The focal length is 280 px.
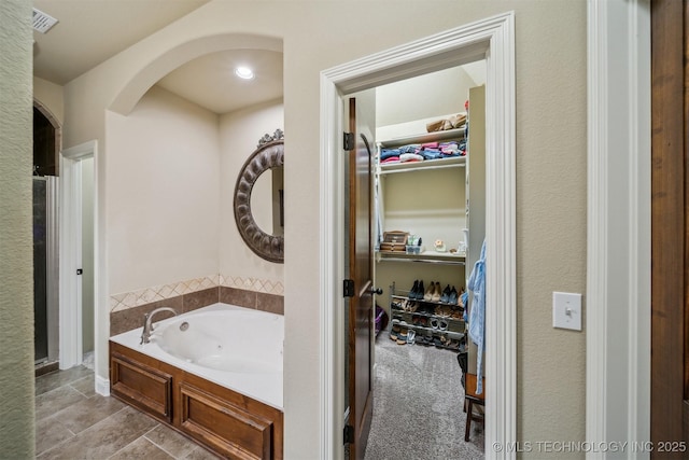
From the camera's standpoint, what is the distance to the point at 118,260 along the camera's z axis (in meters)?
2.27

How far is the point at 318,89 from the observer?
1.30 m

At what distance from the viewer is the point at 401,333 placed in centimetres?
329

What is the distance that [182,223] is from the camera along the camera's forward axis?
2.75 meters

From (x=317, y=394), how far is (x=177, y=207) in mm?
2287

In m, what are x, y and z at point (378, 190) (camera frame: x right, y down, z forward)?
(0.40, -0.47, 3.28)

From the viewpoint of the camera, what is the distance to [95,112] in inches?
89.1

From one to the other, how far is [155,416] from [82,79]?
2.81m

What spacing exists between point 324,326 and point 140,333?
76.8 inches

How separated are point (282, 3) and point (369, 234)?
4.47 feet

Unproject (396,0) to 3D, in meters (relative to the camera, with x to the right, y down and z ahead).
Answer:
(0.22, -0.95, 1.14)

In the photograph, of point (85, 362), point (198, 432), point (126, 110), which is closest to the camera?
point (198, 432)

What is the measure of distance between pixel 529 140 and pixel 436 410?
199cm

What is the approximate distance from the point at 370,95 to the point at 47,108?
2878 mm

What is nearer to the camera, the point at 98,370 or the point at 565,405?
the point at 565,405

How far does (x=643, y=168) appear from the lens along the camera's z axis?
0.78m

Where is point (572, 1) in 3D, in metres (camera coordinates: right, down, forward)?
(0.73, -0.73, 0.89)

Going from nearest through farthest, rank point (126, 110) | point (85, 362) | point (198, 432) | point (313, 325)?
1. point (313, 325)
2. point (198, 432)
3. point (126, 110)
4. point (85, 362)

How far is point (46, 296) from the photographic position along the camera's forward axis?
8.27 ft

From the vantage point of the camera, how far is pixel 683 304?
0.70 m

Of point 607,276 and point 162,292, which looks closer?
point 607,276

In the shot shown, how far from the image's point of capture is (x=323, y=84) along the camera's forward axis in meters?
1.27

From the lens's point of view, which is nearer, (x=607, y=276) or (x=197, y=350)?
(x=607, y=276)
